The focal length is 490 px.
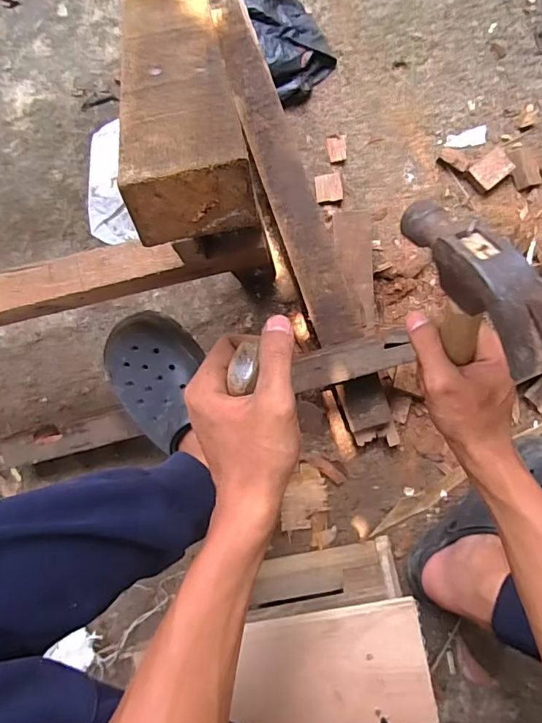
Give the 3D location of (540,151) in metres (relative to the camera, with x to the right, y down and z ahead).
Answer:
(0.399, -0.312, 0.696)

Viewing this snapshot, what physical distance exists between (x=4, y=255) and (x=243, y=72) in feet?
1.463

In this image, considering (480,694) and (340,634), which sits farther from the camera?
(480,694)

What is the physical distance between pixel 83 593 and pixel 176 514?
0.344 ft

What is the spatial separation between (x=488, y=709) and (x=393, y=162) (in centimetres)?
79.6

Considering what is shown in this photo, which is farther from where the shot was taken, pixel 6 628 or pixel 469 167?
pixel 469 167

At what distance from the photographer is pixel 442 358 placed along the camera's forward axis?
354 millimetres

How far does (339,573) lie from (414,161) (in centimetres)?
60.0

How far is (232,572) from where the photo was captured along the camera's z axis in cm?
29.3

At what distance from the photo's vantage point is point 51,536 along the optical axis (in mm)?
350

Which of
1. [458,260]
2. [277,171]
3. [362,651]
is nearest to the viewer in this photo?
[458,260]

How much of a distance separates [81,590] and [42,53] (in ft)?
2.607

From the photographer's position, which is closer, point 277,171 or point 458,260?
point 458,260

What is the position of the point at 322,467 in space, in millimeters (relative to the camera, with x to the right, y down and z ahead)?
(76, 156, 728)

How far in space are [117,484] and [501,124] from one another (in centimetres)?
71.9

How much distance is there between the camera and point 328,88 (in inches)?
28.34

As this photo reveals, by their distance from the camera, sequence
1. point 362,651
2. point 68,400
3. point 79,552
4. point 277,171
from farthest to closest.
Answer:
point 68,400
point 277,171
point 362,651
point 79,552

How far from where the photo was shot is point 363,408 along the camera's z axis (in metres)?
0.674

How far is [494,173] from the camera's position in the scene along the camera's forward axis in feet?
2.233

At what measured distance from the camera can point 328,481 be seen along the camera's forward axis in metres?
0.727

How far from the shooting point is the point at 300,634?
0.486 metres

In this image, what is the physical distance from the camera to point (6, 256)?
743mm

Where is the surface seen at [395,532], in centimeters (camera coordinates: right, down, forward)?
(18.3, 24.9, 72.6)
